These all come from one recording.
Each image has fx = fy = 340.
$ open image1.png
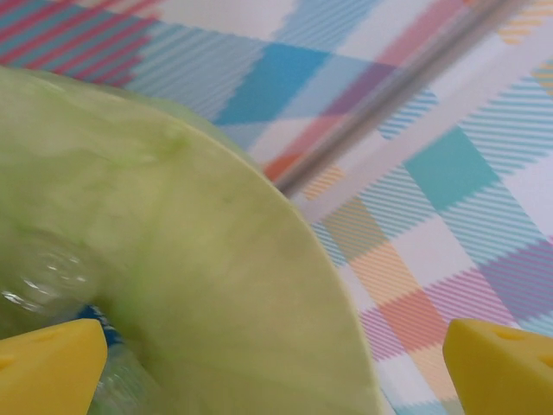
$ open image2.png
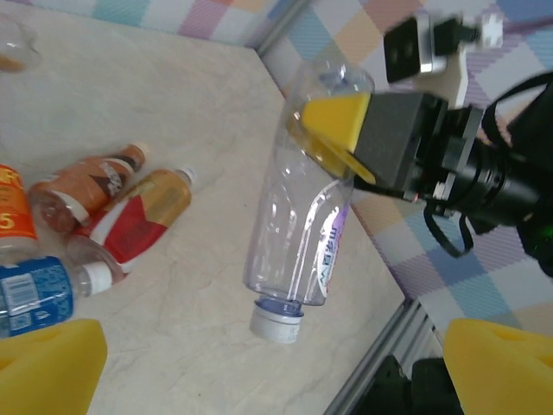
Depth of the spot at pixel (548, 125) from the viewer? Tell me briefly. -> Approximately 22.0 cm.
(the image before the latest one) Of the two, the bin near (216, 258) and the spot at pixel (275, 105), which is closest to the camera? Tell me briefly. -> Closer: the bin near (216, 258)
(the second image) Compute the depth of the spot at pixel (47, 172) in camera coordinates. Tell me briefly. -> 38.4 cm.
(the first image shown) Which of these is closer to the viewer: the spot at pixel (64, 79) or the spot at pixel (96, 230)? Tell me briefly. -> The spot at pixel (64, 79), I think.
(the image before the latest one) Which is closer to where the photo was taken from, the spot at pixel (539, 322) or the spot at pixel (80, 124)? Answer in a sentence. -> The spot at pixel (80, 124) is the nearer one.
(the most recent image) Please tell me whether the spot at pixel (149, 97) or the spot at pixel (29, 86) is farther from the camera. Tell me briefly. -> The spot at pixel (149, 97), by depth.
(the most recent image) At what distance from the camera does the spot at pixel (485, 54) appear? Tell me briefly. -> Approximately 61.4 cm.
